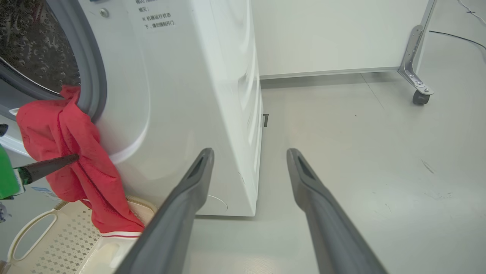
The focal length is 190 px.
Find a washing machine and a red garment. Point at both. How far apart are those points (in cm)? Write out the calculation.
Washing machine: pixel (182, 95), depth: about 19.1 cm
Red garment: pixel (56, 125), depth: about 24.2 cm
Difference across the image: about 18.7 cm
Depth difference = 24.2 - 19.1 = 5.1 cm
Straight-line distance = sqrt(difference across the image^2 + depth difference^2) = sqrt(18.7^2 + 5.1^2) = 19.4 cm
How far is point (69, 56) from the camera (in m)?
0.437
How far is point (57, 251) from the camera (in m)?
0.342
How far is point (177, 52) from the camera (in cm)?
16.1
